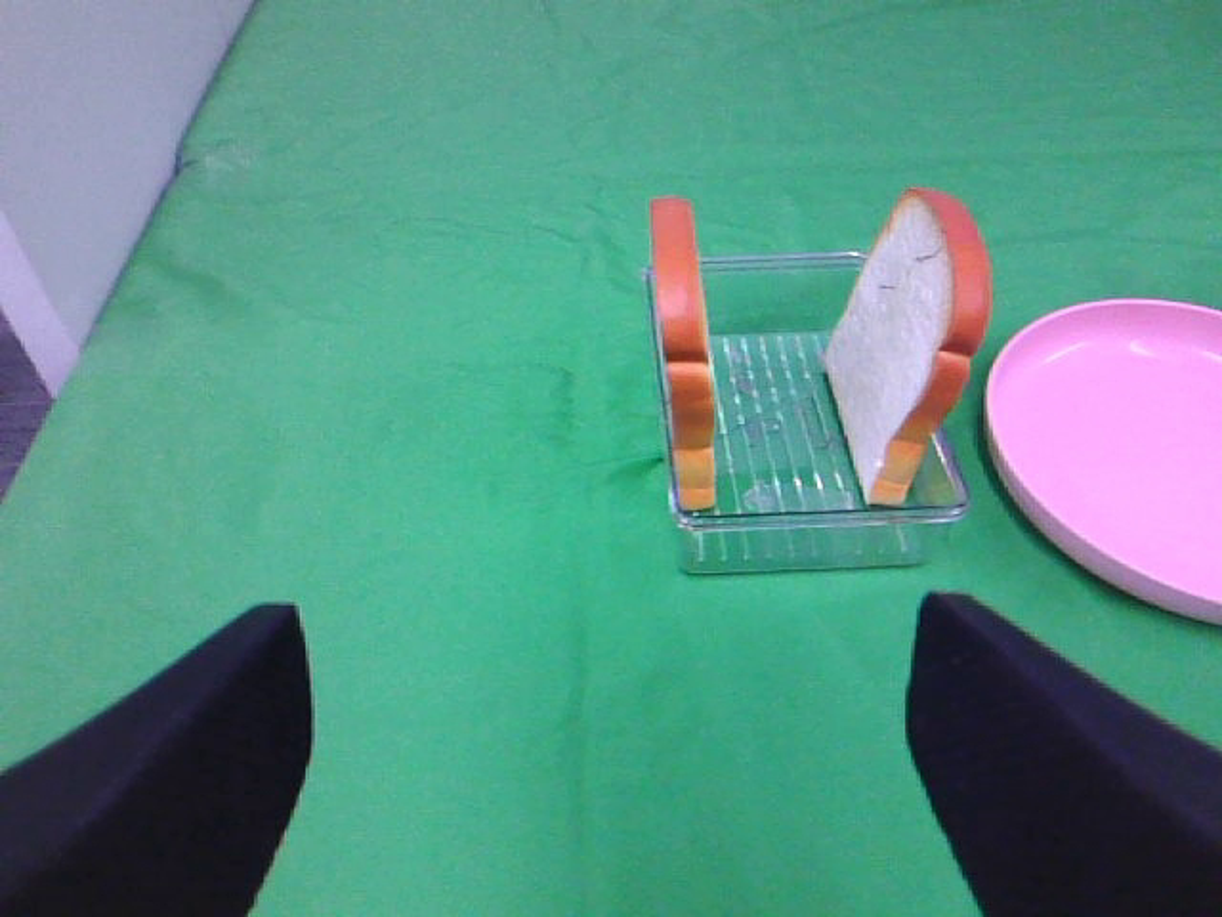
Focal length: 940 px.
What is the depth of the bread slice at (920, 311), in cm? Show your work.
Real size ≈ 13.7 cm
Opposite edges: (853, 459), (968, 209)
Size in the image = sqrt((968 - 853)^2 + (459 - 209)^2) = 275 px
Depth = focal length * real size / size in the image = 940 * 13.7 / 275 = 46.8 cm
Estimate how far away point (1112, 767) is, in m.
0.079
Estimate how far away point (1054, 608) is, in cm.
44.0
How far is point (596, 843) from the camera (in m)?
0.365
